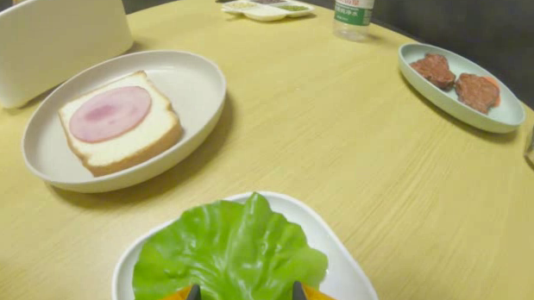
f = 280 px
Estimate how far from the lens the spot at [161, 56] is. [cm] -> around 30.2 centimetres
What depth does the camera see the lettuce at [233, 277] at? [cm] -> around 13.6 centimetres
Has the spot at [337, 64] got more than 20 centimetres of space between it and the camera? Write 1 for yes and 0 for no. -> 1
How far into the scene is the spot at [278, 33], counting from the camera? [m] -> around 0.440 metres
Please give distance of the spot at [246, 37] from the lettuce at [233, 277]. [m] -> around 0.406 metres
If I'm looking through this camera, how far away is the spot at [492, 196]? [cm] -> around 21.1 centimetres
